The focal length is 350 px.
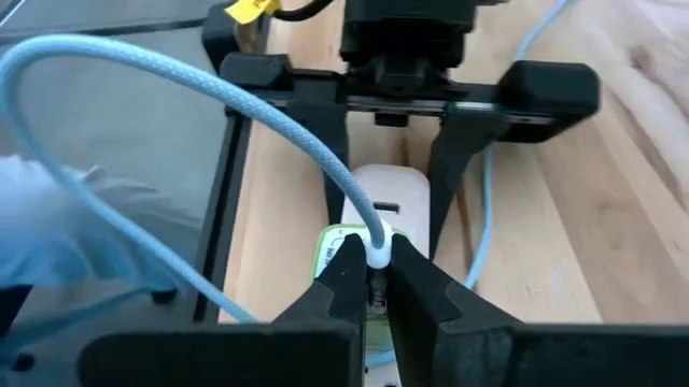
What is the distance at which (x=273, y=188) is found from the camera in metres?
0.23

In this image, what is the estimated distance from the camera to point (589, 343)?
3.4 cm

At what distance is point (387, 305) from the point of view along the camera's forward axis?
0.09 m

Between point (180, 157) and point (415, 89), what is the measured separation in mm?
1233

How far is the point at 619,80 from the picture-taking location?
0.818ft

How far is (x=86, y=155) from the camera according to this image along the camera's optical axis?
1.30m

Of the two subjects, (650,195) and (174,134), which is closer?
(650,195)

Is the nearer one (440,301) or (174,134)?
(440,301)

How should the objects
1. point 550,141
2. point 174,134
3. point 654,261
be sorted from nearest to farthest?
1. point 654,261
2. point 550,141
3. point 174,134

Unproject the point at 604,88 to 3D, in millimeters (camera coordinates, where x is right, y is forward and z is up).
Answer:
(188, 246, 74)

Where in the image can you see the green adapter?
[331, 249]

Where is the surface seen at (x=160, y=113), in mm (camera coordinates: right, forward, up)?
(-724, 1383, 317)

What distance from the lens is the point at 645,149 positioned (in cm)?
21.6

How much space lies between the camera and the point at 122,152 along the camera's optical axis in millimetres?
1292

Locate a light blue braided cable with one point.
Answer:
(166, 67)

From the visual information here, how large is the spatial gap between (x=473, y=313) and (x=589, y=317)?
0.15m

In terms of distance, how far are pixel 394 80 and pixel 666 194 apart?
6.83 inches

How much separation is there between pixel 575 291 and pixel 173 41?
186.9cm

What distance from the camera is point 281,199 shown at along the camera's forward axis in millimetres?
225
